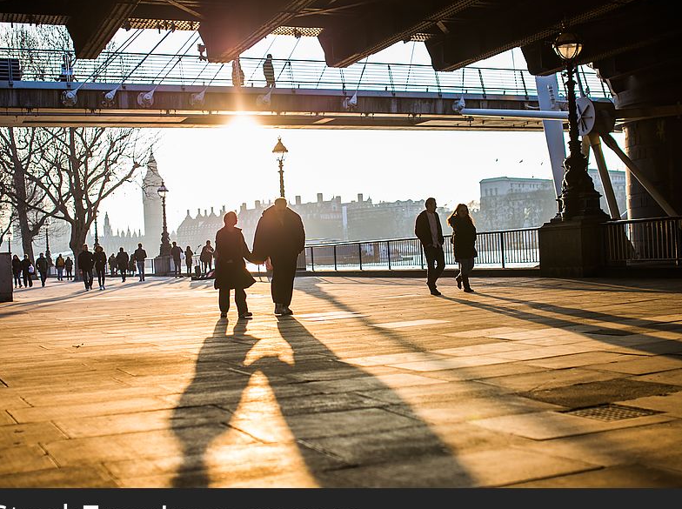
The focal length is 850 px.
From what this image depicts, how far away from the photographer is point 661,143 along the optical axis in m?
24.6

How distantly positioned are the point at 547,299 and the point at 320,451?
9399mm

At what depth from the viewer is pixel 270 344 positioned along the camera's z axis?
28.2 ft

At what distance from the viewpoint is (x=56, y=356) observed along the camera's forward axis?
26.9 feet

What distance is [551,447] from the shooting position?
3633 millimetres

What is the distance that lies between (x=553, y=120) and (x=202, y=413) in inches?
1707

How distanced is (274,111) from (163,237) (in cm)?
1883

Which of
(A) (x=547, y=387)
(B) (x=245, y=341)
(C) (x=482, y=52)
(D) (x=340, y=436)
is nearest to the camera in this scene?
(D) (x=340, y=436)

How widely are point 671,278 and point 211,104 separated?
2621 centimetres

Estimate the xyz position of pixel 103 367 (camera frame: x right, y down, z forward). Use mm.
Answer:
(-1967, 936, 7088)

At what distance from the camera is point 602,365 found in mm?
5907

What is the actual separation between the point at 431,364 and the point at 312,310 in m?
7.46

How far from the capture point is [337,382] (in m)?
5.70

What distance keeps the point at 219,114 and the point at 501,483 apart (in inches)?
1461

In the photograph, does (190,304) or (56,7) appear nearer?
(56,7)

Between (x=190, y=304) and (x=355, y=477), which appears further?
(x=190, y=304)

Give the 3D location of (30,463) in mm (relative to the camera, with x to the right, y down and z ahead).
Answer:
(-1330, 894, 3668)

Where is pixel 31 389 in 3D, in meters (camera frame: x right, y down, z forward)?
(-2.15, 0.94, 5.97)

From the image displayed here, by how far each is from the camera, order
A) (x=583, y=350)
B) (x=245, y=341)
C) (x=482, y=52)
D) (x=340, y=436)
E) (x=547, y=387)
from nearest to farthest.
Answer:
(x=340, y=436) → (x=547, y=387) → (x=583, y=350) → (x=245, y=341) → (x=482, y=52)

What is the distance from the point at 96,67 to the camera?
35.9m

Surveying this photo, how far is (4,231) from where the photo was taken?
68314 millimetres

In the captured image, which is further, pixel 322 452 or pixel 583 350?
pixel 583 350
